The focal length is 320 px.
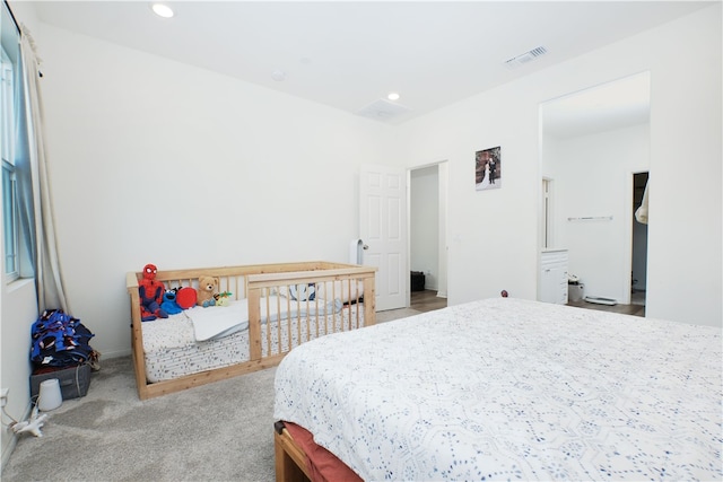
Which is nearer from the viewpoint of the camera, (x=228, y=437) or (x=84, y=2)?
(x=228, y=437)

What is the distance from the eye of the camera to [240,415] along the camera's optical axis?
6.12 ft

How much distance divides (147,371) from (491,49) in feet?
12.0

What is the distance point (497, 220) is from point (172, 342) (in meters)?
3.27

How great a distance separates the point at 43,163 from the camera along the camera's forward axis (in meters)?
2.14

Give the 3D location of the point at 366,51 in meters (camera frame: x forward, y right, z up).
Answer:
(2.87, 0.05, 1.69)

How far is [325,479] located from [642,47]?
12.0ft

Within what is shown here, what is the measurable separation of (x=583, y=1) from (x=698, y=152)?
138 centimetres

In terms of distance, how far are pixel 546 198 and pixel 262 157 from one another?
178 inches

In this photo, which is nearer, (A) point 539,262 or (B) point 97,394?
(B) point 97,394

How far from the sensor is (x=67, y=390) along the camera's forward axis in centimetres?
205

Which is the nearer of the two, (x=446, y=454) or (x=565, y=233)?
(x=446, y=454)

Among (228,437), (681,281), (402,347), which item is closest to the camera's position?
(402,347)

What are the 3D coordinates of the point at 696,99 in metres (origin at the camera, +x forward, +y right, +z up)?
(2.36, 2.45, 1.03)

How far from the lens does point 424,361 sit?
1.12 meters

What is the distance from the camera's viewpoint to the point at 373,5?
2.27 m

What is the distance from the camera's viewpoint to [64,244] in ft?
8.54

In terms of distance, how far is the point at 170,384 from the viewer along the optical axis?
212cm

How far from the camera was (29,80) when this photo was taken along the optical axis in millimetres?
2027

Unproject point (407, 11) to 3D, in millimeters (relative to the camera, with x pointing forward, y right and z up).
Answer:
(2340, 332, 1664)

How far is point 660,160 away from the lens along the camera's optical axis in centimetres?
253

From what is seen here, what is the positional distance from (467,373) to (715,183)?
2653 mm

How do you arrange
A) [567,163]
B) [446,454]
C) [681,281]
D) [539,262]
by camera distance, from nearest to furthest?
1. [446,454]
2. [681,281]
3. [539,262]
4. [567,163]
